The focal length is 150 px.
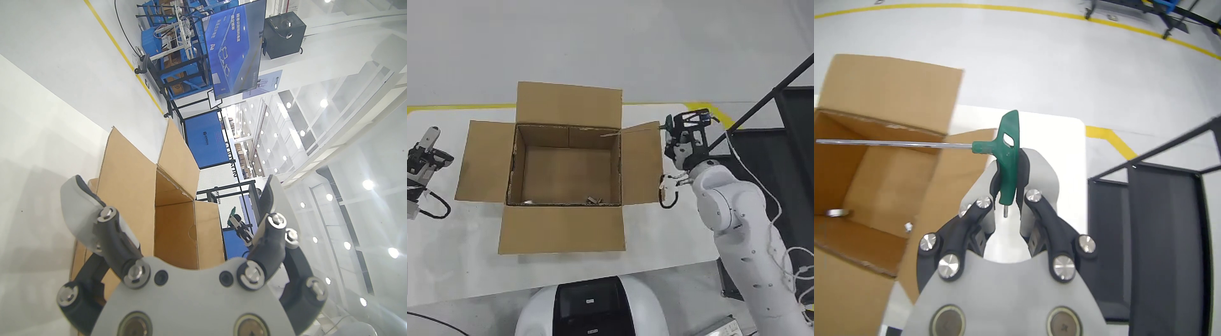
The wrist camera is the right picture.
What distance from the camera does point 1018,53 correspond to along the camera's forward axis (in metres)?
1.430

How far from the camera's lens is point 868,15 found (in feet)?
5.170

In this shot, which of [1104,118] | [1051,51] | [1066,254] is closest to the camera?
[1066,254]

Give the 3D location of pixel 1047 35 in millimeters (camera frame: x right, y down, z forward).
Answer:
(405, -1379, 1540)

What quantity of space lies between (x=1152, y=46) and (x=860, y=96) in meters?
2.662

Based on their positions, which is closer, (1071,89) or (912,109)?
(912,109)

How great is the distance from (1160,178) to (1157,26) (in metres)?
2.553

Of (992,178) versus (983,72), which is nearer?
(992,178)

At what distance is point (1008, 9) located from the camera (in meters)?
1.679

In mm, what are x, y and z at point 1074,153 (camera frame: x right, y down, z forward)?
(186, -26, 434)

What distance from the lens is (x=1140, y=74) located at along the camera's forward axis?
138.9 centimetres

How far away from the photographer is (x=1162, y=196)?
1.942 feet

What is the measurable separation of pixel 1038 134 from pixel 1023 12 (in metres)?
2.096

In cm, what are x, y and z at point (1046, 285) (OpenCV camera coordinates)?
(1.3, 4.4, 5.2)

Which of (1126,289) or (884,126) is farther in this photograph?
(1126,289)

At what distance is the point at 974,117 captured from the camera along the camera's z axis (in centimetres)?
46.9

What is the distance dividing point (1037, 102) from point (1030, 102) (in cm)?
5.9

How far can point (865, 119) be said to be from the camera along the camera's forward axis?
27.2 centimetres

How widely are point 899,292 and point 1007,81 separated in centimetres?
143.4

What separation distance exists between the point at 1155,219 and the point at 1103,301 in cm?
52.0

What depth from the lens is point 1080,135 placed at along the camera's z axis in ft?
1.491

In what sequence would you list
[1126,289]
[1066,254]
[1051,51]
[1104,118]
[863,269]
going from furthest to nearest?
[1051,51]
[1104,118]
[1126,289]
[863,269]
[1066,254]

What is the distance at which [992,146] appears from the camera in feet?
0.407
